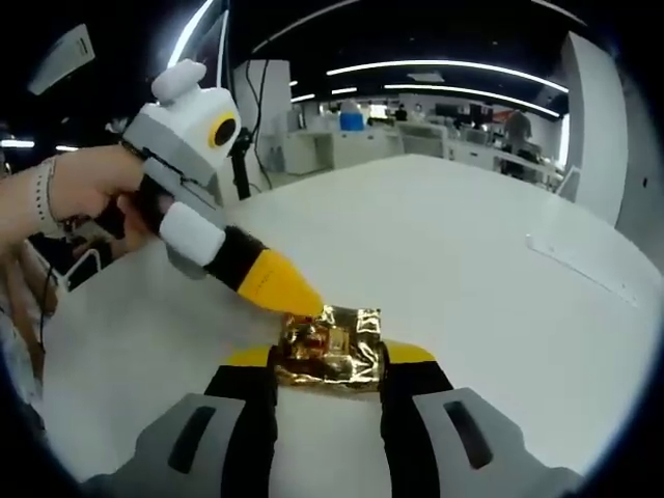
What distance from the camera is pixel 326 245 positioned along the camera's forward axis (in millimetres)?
230

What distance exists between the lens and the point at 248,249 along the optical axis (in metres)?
0.107

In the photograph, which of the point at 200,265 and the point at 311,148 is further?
the point at 311,148

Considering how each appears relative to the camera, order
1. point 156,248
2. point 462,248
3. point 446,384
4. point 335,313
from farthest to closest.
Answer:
1. point 156,248
2. point 462,248
3. point 335,313
4. point 446,384

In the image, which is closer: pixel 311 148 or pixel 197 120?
pixel 197 120

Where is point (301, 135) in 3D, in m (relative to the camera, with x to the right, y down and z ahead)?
(-0.432, -1.809, 3.116)

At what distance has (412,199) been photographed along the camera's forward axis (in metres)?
0.337

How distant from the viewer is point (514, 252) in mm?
193

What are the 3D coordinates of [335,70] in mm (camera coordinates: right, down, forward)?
(167, -4478, 4116)

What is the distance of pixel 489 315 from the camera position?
0.426 ft

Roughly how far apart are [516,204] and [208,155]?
1.667 feet

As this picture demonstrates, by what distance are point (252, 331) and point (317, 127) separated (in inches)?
130.63

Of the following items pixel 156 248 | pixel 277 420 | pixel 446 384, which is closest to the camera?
pixel 446 384

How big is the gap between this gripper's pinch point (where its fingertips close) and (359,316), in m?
0.017

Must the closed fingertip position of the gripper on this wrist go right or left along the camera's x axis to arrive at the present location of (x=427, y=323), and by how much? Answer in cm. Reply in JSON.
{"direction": "right", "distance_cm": 5.7}

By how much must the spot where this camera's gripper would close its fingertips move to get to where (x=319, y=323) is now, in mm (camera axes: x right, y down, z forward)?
(-17, -11, 1)

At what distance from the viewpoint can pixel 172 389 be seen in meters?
0.093

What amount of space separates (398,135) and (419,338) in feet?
6.230

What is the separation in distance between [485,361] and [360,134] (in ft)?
8.499

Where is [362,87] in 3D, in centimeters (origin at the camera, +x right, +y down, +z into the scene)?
(84.1, -406.7, 436.6)

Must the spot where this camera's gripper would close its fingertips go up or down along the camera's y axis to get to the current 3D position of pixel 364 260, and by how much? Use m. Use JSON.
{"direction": "up", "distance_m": 0.046}

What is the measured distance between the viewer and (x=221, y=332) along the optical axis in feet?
0.453

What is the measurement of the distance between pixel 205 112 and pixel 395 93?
5921mm

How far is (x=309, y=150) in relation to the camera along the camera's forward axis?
3271 millimetres

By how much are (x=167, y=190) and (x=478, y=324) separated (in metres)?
0.213

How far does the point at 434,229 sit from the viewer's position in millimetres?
246

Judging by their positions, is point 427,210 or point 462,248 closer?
point 462,248
